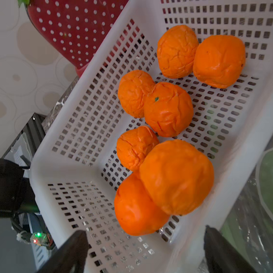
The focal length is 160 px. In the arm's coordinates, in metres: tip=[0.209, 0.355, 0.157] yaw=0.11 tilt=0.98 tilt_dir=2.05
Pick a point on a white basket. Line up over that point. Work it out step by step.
White basket: at (253, 141)
Going straight down, the gripper lands at: (199, 230)
Gap right in the picture ≈ 0.068 m
Gap up in the picture ≈ 0.060 m
Picture right, in the arm's axes = (cos(yaw), sin(yaw)) = (cos(0.11), sin(0.11)) = (0.994, 0.110)
Picture up, in the arm's axes = (-sin(yaw), cos(yaw)) = (-0.110, 0.994)
Move = gap right · picture right + gap up · picture up = 0.068 · (0.994, 0.110) + 0.060 · (-0.110, 0.994) = (0.061, 0.067) m
Goal = tip + move = (0.209, 0.355) + (0.061, 0.067) = (0.270, 0.422) m
Distance to move = √(0.061² + 0.067²) = 0.091 m
Lined up already (within 0.02 m)? 0.091 ≥ 0.02, so no
